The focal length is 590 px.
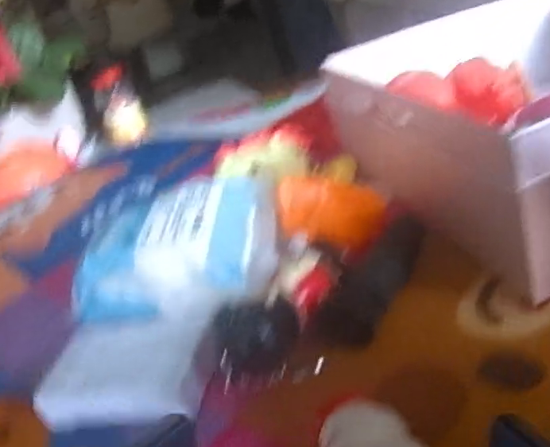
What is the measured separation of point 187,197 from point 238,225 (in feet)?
0.118

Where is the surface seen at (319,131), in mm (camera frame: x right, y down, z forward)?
(31, -66, 424)

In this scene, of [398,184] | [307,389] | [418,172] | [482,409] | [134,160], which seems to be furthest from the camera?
[134,160]

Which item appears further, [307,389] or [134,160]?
[134,160]

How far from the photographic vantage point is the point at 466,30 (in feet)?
1.166

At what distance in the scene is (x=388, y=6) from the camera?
5.073ft

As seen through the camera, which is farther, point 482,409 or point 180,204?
point 180,204

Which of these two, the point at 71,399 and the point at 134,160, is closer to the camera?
the point at 71,399

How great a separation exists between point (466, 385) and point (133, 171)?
34.3 centimetres

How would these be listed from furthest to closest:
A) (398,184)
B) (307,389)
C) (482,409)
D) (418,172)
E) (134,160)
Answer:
(134,160) → (398,184) → (418,172) → (307,389) → (482,409)

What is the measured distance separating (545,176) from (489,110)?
0.148m

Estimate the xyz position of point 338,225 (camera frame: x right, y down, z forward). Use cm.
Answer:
(2.9, 0.1, 27.3)

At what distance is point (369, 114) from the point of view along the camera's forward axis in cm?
29.5

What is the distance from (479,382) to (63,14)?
533.8cm

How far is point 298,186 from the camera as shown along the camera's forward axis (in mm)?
296

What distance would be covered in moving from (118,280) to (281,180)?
0.098 m

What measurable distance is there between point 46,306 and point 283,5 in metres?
1.930

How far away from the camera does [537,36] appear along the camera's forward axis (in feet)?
1.199

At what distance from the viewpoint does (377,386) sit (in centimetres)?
19.9

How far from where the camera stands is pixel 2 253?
15.88 inches

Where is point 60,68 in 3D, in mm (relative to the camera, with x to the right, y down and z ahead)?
(-422, -305, 1082)

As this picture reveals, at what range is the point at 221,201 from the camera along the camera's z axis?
28.6cm

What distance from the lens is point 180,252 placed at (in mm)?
262
